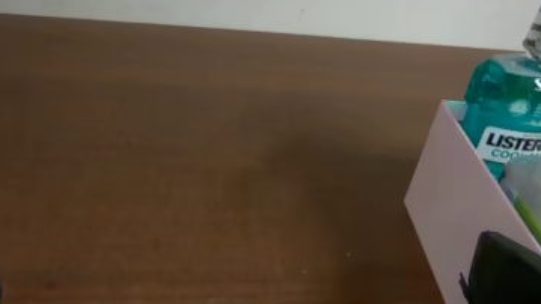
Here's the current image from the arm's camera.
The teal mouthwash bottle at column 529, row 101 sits 25.3 cm from the gripper's fingertips.
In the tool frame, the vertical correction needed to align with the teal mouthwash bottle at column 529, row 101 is 5.9 cm down.
